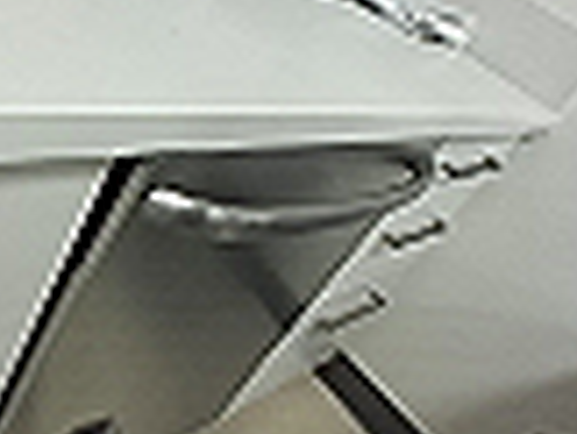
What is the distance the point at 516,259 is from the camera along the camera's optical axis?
1.473 m

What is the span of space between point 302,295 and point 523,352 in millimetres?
635

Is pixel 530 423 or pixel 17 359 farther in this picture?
pixel 530 423

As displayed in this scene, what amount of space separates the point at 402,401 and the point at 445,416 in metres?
0.103

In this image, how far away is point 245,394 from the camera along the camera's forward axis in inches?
55.10

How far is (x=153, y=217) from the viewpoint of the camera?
1.821ft

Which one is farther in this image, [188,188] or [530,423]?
[530,423]

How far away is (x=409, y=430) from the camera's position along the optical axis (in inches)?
65.27

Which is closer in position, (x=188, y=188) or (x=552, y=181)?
(x=188, y=188)

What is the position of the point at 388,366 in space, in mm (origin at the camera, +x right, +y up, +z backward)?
(238, -366, -1671)

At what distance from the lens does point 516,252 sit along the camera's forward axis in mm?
1471

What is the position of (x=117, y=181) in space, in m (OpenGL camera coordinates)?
(-0.141, 0.029, -0.521)

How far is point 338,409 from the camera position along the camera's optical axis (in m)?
1.758

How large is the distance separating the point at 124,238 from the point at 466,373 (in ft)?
3.918

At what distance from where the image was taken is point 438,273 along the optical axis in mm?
1567

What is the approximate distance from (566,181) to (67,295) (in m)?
1.122

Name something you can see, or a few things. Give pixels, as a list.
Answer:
- dishwasher [195,309]

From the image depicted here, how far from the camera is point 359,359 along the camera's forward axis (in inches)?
67.17
